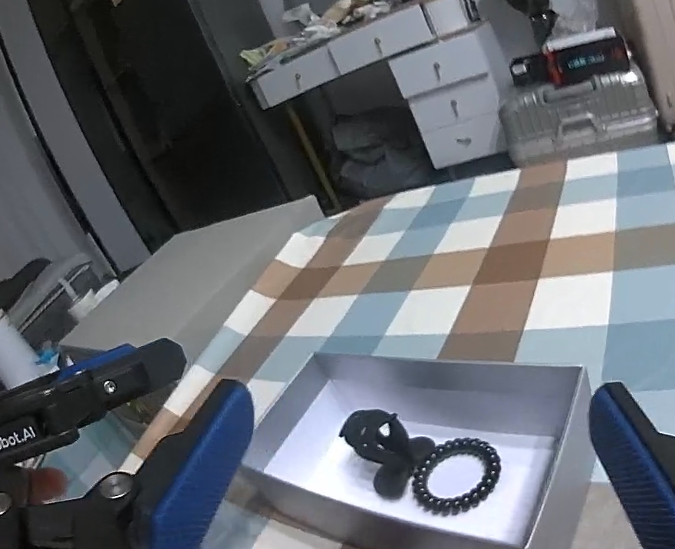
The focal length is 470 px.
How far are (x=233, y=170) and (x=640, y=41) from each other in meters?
1.796

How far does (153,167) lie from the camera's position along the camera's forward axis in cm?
244.2

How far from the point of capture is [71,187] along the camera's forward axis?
2892mm

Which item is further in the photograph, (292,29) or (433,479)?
(292,29)

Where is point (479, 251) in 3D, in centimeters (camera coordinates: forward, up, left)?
(45.5, 2.3, -14.0)

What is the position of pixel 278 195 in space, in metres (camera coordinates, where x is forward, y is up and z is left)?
(2.138, 0.356, 0.274)

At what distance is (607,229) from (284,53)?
1.687 meters

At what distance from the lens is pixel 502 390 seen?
0.238 m

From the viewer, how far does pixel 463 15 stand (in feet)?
4.751

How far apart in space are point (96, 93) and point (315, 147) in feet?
4.624

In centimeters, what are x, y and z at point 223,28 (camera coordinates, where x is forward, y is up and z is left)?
(188.1, 108.3, 55.4)

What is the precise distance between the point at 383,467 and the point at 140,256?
10.040 feet

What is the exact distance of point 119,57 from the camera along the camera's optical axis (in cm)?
214.3

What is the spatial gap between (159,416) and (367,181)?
164.7 cm

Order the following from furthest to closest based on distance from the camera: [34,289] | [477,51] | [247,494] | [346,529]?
[34,289] → [477,51] → [247,494] → [346,529]

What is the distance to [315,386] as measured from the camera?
0.317 m

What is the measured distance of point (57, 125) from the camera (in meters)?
2.607

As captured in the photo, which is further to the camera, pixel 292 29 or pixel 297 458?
pixel 292 29

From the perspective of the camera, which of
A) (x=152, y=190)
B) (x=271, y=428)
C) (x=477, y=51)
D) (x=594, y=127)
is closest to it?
(x=271, y=428)

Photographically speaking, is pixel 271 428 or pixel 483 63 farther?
pixel 483 63

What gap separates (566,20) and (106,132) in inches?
96.60

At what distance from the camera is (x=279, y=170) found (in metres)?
2.094

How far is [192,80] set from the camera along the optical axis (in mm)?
1957
